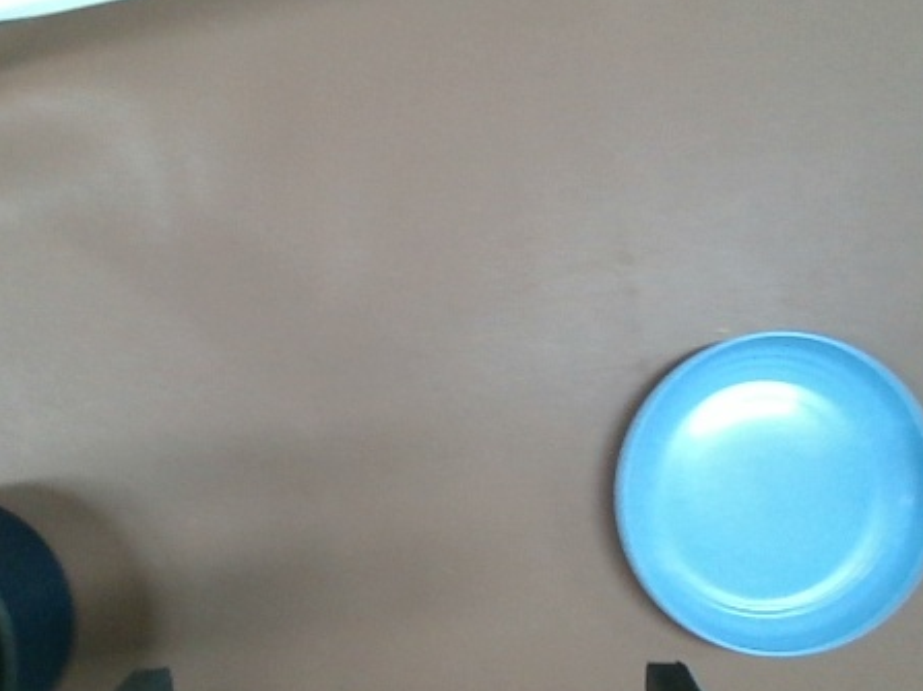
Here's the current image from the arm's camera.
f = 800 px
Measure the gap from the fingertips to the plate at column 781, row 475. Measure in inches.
15.4 in.

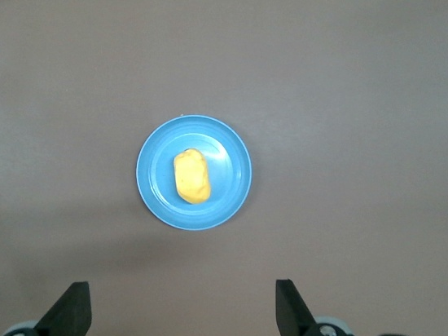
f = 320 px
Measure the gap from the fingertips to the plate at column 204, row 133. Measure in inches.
16.0 in.

